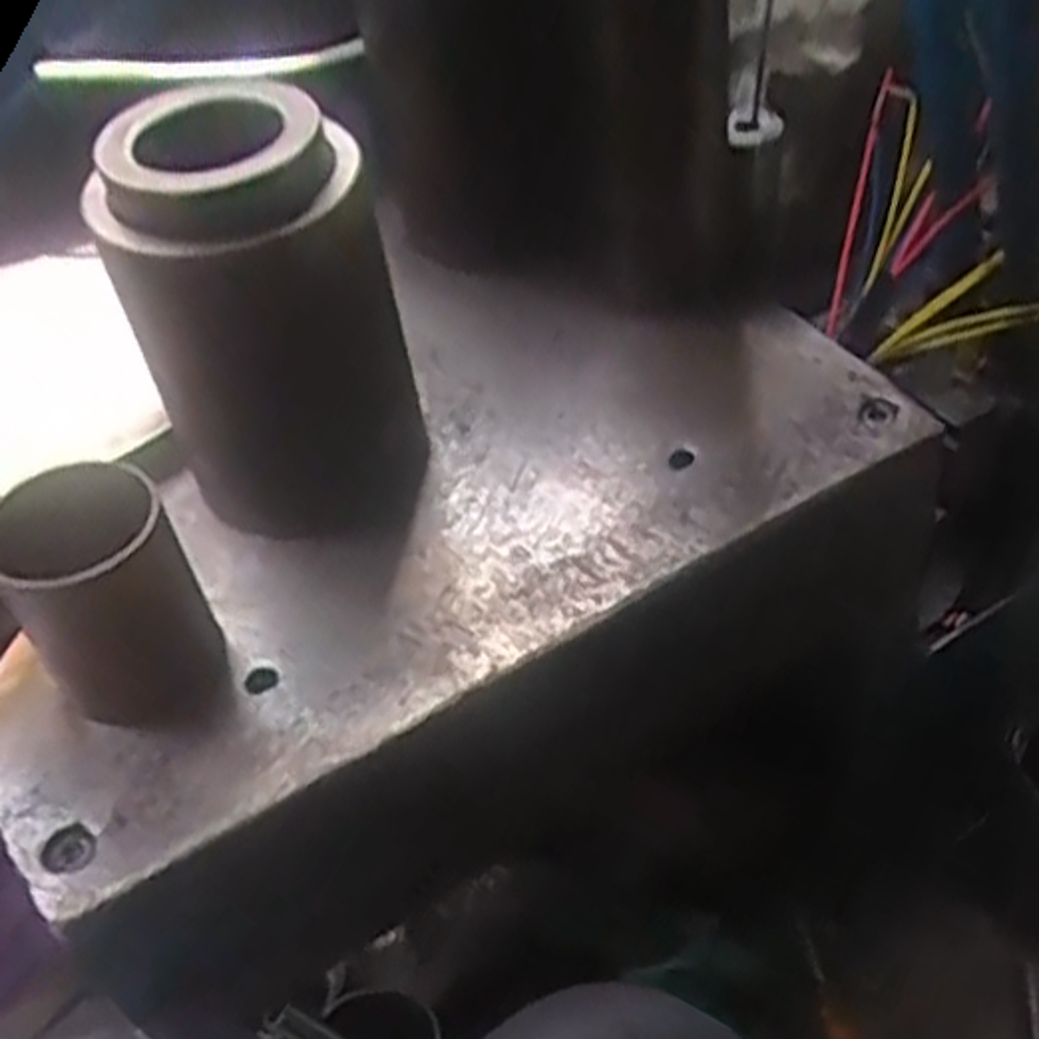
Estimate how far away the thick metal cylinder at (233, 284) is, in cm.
57.1
